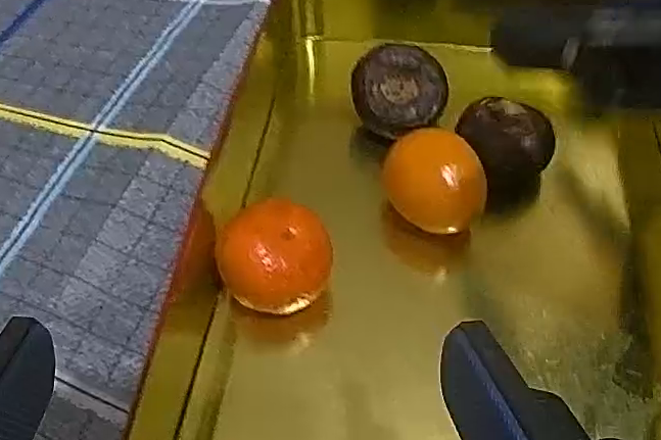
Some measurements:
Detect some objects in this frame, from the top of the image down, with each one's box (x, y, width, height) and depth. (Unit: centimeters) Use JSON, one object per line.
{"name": "orange tangerine", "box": [382, 128, 105, 106], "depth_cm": 20.5}
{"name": "orange tangerine", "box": [216, 198, 117, 117], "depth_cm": 19.0}

